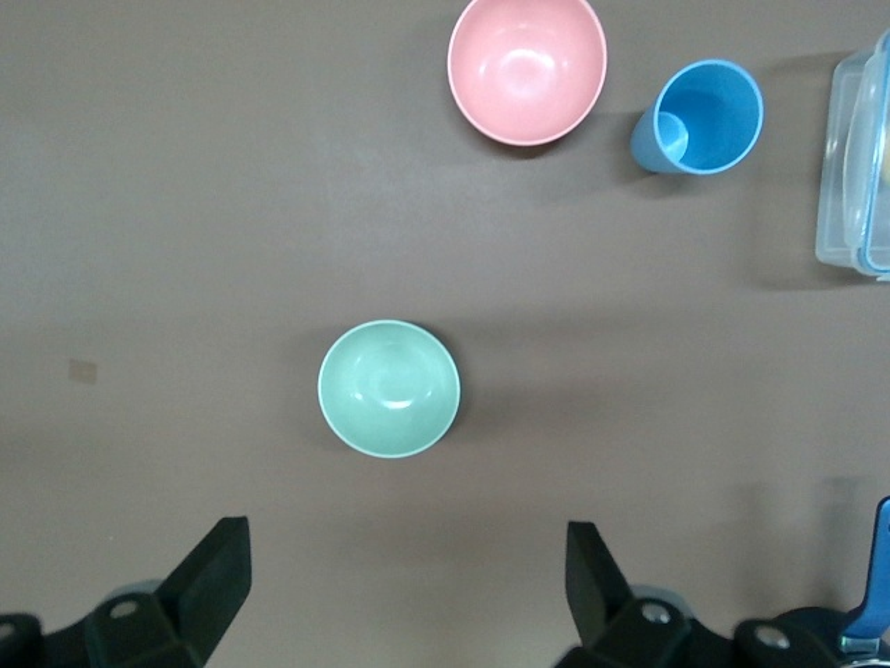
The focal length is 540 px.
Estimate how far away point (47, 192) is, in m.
0.54
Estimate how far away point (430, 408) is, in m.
0.55
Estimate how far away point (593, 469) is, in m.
0.57
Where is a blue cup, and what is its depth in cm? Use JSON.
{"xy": [702, 124], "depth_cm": 48.2}
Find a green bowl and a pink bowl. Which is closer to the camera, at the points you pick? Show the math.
Green bowl: at (387, 376), depth ≈ 55.8 cm
Pink bowl: at (526, 59), depth ≈ 49.3 cm
Comparison: 49.3 < 55.8
Closer to the camera: pink bowl
